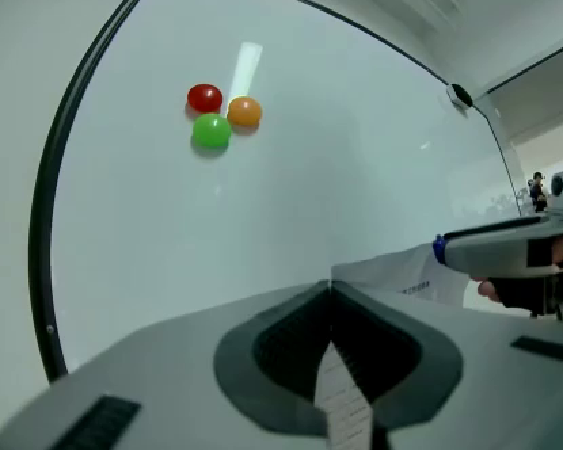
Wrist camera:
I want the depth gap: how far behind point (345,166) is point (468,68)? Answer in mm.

882 millimeters

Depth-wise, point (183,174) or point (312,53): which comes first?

point (183,174)

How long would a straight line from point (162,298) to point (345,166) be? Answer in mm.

193 millimeters

